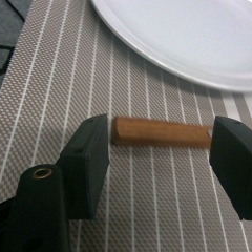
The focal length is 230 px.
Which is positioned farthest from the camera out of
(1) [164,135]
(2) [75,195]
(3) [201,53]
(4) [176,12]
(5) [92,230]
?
(4) [176,12]

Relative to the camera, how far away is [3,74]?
852mm

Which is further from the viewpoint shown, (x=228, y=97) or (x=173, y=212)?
(x=228, y=97)

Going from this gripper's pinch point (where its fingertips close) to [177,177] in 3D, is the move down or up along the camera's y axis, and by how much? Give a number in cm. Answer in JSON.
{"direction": "down", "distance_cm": 2.3}

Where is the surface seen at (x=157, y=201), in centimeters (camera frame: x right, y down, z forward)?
(1.7, 4.0, 12.1)

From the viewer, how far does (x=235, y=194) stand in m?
0.080

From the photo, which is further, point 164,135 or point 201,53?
point 201,53

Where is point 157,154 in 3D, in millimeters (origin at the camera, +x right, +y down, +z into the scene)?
(19, 17, 137)

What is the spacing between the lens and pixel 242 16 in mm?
246

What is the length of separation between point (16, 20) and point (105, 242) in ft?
3.723

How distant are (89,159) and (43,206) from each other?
20 millimetres

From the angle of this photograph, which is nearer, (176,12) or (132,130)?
(132,130)

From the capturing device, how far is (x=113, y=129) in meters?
0.130

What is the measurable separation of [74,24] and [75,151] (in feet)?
0.461

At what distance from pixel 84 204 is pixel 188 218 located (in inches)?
2.76

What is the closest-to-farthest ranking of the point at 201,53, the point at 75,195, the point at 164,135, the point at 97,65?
the point at 75,195 → the point at 164,135 → the point at 97,65 → the point at 201,53

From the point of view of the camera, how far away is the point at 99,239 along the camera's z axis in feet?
0.347

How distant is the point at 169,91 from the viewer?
0.167 m

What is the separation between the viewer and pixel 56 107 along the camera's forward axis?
0.138 m

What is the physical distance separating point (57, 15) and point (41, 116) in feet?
0.317

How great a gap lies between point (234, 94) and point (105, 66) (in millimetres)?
108

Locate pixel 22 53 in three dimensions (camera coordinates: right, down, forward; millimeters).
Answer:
(-68, -47, 153)

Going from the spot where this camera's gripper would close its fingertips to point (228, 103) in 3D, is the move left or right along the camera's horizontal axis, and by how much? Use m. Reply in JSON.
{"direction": "right", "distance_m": 0.065}

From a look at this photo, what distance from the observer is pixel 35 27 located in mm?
170

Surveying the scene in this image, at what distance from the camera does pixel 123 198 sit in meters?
0.118

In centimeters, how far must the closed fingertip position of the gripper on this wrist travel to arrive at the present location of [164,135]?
1.9

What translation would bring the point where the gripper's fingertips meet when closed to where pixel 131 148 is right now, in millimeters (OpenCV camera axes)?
(-13, 6, 22)
